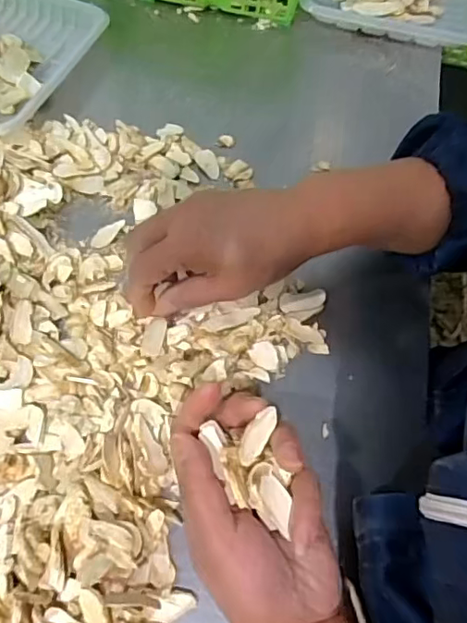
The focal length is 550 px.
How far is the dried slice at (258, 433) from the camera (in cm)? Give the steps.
Opposite edges: (271, 405), (242, 466)
Actual span ≈ 4.0 cm
Span in the image = √((271 − 242)² + (466 − 405)²) = 68 px
Depth = focal length × actual span ÷ span in the image = 550 × 4.0 ÷ 68 = 32.4 cm
